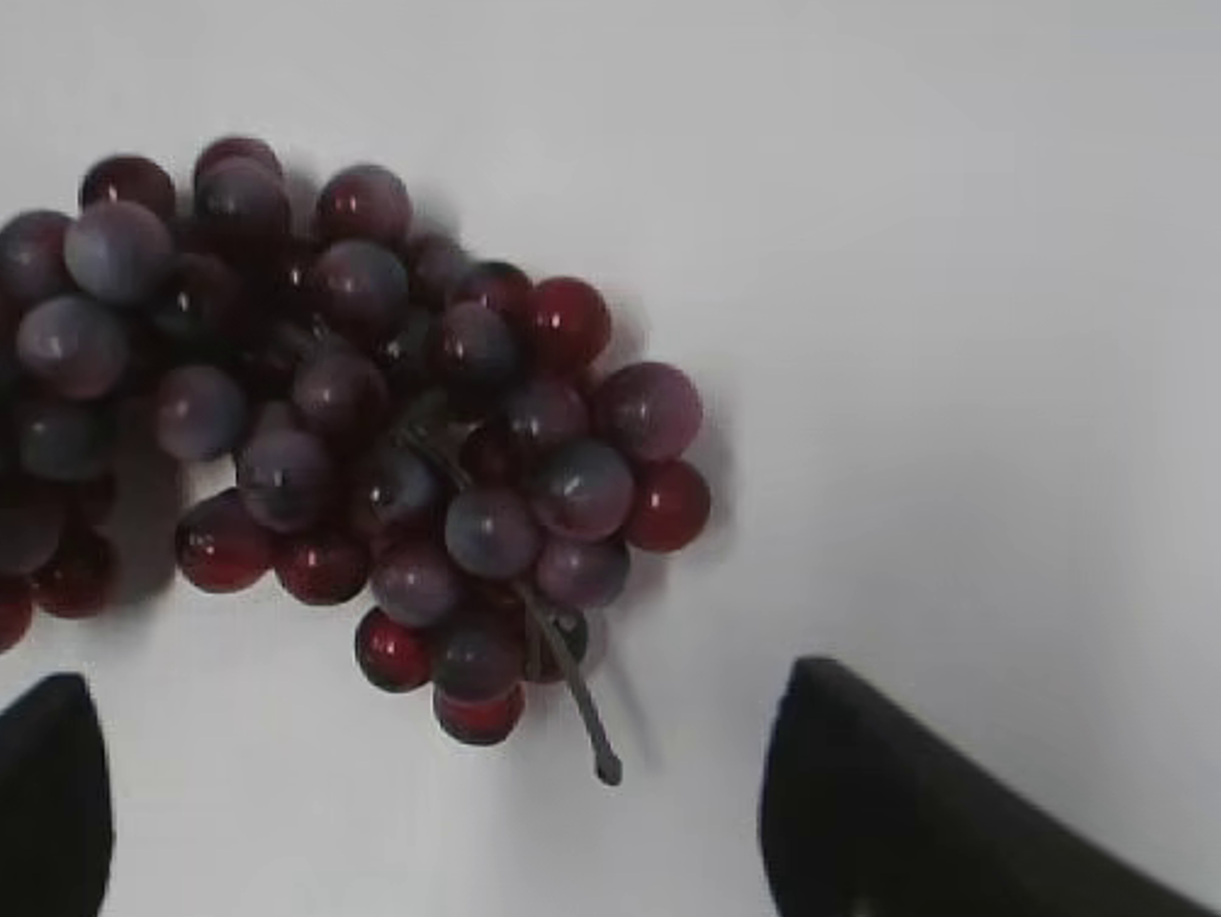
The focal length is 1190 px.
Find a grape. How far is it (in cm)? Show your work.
Pixel: (645, 404)
Edge pixels: (612, 375), (685, 447)
Apparent size = sqrt((685 - 612)**2 + (447 - 375)**2) = 103 px
True size ~ 1.9 cm
Depth = focal length * true size / apparent size = 1190 * 1.9 / 103 = 22.0 cm
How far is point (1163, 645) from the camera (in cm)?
24.3
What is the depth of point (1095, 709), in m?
0.245
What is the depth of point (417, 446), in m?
0.212
